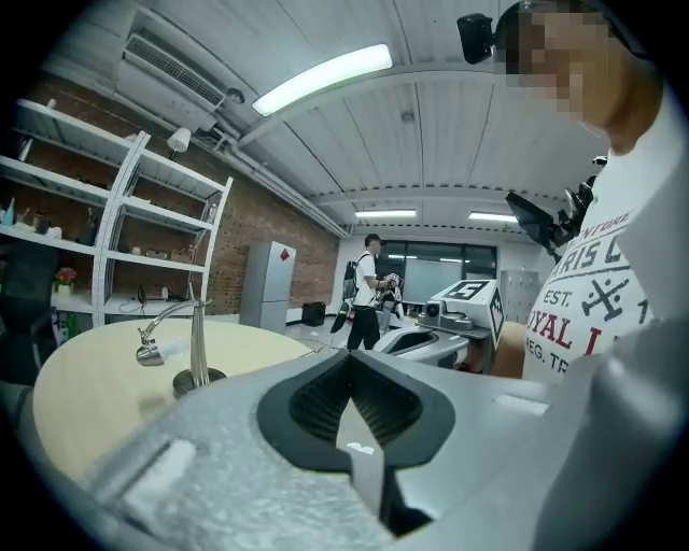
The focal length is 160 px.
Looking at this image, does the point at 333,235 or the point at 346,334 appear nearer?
the point at 346,334

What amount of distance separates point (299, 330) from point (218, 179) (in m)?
2.895

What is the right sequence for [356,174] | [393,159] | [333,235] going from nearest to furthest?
[393,159]
[356,174]
[333,235]

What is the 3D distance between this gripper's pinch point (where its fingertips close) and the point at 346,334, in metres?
3.350

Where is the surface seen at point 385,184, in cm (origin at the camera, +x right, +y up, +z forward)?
(69.2, 152.2, 249.9)

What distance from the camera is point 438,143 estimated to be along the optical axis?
144.1 centimetres

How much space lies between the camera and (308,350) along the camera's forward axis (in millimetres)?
698

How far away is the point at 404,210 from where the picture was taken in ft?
8.747

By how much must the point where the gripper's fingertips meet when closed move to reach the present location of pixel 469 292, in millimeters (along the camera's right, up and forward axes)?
(154, 30, 69)

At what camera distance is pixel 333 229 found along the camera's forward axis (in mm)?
4267

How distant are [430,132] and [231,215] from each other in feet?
8.942

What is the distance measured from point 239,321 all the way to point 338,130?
2923 mm

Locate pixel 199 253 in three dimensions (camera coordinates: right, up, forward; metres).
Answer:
(-1.807, 0.256, 1.604)

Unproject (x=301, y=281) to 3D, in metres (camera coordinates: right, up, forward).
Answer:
(-0.970, -0.168, 3.560)

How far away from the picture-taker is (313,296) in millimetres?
4033

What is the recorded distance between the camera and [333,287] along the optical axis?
494.0 cm

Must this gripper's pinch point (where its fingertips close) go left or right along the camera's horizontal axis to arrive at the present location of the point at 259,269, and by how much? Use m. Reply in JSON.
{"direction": "left", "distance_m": 1.179}

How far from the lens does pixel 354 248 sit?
4.889 meters

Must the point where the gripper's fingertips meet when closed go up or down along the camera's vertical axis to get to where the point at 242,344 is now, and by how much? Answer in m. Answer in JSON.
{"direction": "down", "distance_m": 0.261}

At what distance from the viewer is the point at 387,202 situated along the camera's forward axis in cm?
316.5

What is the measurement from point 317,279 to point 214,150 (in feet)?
10.888

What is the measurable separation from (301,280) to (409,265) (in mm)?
2973

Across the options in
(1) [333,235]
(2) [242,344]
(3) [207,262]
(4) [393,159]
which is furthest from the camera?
(1) [333,235]

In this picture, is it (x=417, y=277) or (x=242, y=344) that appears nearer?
(x=242, y=344)

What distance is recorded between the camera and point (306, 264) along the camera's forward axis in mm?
3657

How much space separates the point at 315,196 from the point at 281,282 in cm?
204.2

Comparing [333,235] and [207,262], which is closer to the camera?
[207,262]
